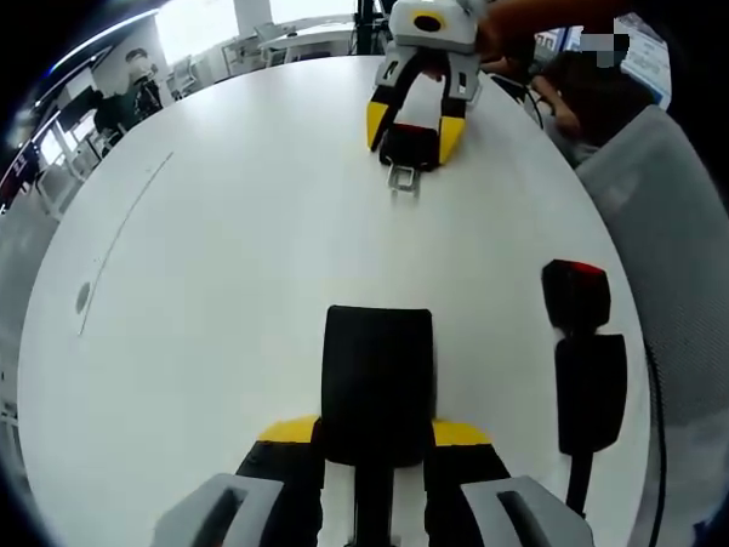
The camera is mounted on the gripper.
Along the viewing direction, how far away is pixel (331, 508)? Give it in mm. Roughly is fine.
93 millimeters
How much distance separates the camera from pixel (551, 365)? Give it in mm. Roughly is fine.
128 millimeters
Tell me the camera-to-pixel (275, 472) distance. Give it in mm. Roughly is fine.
58 millimeters
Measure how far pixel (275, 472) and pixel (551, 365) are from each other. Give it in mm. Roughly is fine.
166 millimeters
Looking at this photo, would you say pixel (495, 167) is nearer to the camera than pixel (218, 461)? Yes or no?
no
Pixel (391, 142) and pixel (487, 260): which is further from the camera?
pixel (391, 142)
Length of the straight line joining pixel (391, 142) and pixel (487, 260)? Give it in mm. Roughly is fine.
127 millimeters
